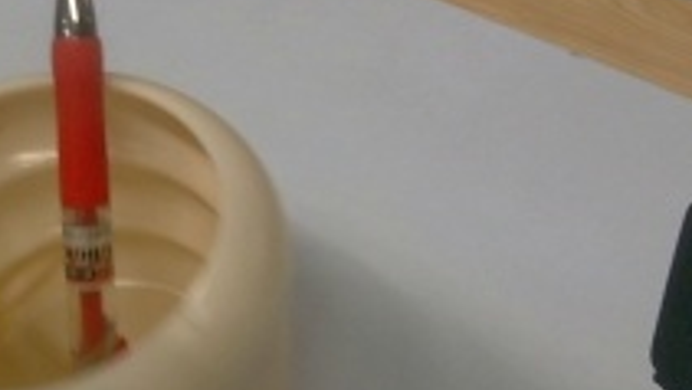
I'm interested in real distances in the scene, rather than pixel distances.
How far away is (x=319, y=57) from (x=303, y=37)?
15 millimetres

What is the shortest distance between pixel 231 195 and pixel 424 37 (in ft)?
0.674

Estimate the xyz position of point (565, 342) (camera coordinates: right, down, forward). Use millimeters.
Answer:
(68, 47, 239)

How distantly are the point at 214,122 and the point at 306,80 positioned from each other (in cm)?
15.4

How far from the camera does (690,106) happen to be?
0.310 metres

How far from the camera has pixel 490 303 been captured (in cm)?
24.6

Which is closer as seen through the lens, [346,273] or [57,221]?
[57,221]

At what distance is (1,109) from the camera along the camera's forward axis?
0.165 meters

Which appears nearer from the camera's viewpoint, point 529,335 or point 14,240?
point 14,240

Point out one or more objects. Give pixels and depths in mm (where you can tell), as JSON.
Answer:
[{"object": "red pen", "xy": [80, 149], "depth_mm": 152}, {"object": "holder", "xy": [80, 339]}]

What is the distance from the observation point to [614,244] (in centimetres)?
26.4

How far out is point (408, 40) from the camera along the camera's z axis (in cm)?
32.7

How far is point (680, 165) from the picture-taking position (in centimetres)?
29.0

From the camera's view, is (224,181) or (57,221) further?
(57,221)

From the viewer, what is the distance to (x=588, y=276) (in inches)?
10.04

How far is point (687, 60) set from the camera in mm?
361

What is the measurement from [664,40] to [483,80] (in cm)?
11.1

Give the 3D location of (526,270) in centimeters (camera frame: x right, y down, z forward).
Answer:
(6.0, 2.6, 25.5)
